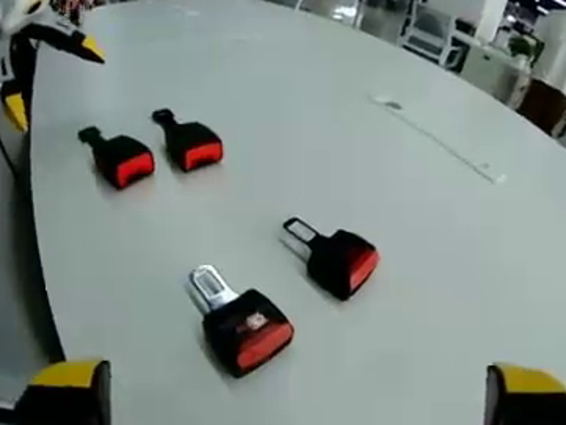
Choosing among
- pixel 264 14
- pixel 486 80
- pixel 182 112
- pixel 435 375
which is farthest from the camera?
pixel 486 80

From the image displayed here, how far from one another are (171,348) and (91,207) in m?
0.172

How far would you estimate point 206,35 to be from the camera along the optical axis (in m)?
0.806

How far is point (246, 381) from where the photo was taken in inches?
7.92

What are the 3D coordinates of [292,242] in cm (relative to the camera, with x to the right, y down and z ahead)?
(0.9, 2.7, 30.0)

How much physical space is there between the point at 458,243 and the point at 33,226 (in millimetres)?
466

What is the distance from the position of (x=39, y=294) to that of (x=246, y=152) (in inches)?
10.94

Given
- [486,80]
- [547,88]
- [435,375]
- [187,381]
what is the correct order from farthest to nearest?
[486,80]
[547,88]
[435,375]
[187,381]

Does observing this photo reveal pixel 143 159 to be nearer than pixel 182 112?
Yes

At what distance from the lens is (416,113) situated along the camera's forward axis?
1.935ft

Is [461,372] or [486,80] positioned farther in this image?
[486,80]

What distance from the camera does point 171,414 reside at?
17.4cm

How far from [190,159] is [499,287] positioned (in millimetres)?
361

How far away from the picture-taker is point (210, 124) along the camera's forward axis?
434 mm

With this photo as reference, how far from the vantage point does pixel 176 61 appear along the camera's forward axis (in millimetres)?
613

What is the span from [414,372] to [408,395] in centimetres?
2.1

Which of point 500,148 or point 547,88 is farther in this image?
point 547,88

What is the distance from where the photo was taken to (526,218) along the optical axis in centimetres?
39.9

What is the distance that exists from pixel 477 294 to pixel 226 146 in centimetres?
33.1

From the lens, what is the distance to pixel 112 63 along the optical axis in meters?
0.590

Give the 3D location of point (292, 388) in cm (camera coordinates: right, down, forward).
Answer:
(0.6, 11.9, 20.2)

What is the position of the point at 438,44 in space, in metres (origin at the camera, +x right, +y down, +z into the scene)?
(1.487, -1.622, 2.640)

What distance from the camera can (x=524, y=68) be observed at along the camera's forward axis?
7.758 feet
